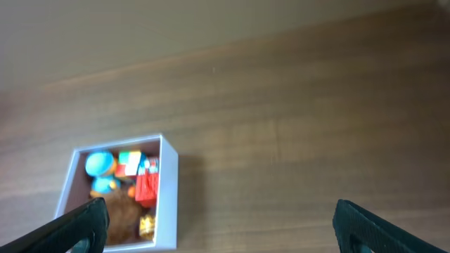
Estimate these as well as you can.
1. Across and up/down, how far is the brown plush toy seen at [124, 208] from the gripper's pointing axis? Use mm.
Shift 178 millimetres to the left and 231 millimetres down.
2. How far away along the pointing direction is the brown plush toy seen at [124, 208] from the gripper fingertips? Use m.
I'd say 0.233 metres.
